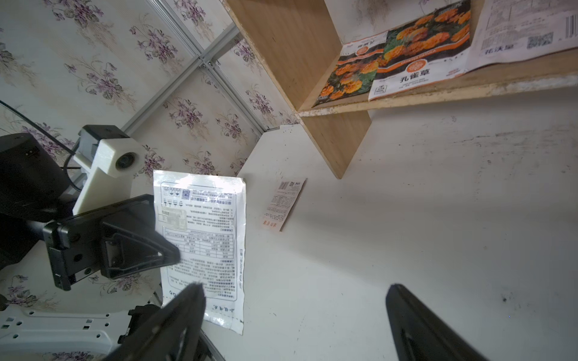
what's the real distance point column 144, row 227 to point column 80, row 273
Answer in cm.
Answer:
Approximately 7.3 centimeters.
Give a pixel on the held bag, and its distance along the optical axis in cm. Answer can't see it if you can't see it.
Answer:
column 206, row 237, 20.0 centimeters
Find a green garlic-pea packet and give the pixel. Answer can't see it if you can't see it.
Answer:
can't see it
